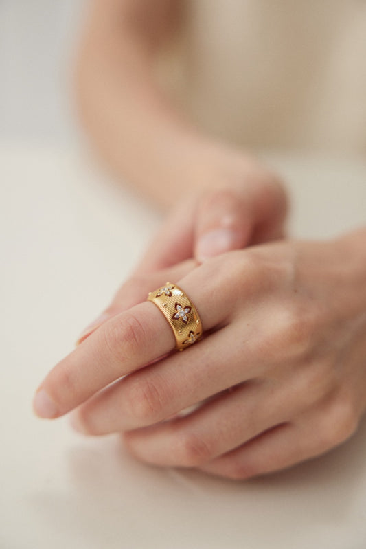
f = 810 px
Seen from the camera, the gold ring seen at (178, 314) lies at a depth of 0.238 metres.
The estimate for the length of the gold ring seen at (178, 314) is 0.019 metres.
